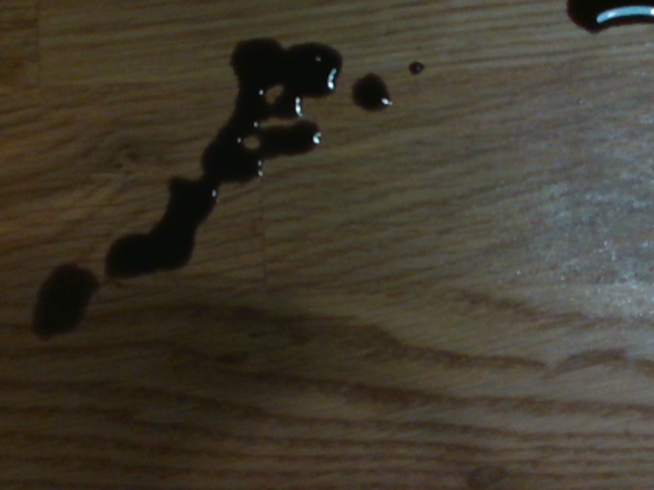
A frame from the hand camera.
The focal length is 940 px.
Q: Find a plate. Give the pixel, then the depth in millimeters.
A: There isn't a plate in this view.
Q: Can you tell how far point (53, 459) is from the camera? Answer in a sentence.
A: The distance from the camera to point (53, 459) is 205 millimetres.
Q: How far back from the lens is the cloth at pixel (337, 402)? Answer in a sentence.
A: The camera can't see the cloth from here.
